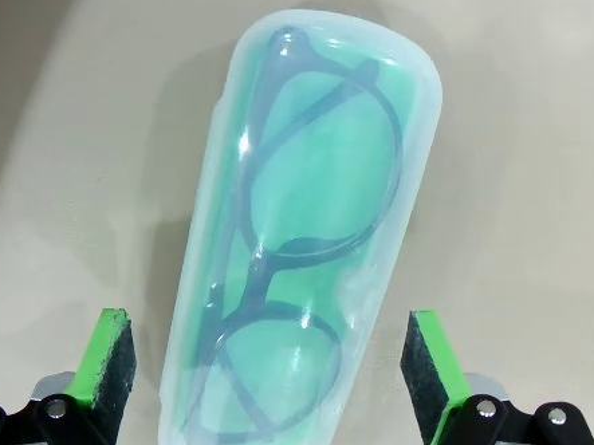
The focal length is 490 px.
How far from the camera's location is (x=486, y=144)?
16.3cm

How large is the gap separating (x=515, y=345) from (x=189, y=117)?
161mm

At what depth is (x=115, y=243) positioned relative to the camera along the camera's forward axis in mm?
163

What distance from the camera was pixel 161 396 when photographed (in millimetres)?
181

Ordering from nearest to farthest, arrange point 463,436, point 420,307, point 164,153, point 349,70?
point 463,436, point 349,70, point 164,153, point 420,307

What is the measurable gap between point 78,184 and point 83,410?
88 millimetres

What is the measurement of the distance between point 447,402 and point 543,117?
0.115m

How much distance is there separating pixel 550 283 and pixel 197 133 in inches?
5.95

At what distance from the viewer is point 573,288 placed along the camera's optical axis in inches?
7.27

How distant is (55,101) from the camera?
0.146m

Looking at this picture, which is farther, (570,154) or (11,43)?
(570,154)

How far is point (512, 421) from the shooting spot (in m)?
0.093

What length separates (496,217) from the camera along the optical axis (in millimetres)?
172

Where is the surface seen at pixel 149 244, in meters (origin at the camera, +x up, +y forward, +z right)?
(-0.008, 0.164, -0.051)

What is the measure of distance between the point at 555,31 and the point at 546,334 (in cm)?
12.6

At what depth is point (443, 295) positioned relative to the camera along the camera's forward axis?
0.181 metres

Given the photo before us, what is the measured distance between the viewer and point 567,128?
0.535 feet

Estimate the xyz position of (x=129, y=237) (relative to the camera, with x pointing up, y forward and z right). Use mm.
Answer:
(-6, 163, -58)

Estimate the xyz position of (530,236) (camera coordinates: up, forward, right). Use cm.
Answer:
(-0.6, 17.5, 9.1)

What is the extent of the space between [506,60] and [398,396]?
0.141 m

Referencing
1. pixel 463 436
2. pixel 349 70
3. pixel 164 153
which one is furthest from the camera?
pixel 164 153

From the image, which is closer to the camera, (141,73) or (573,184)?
(141,73)
